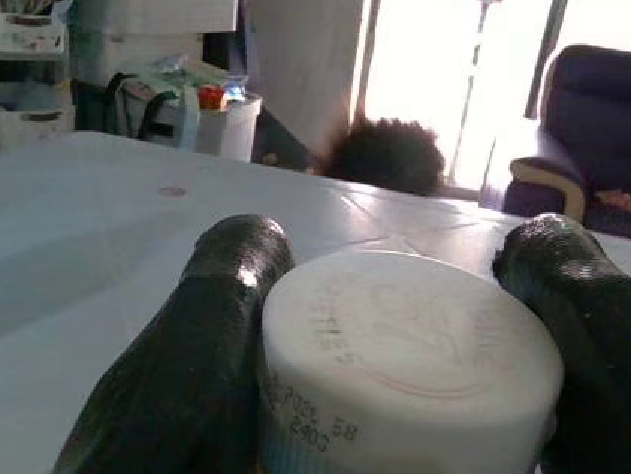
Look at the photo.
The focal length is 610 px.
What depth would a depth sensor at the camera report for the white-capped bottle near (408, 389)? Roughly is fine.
Approximately 6 centimeters.

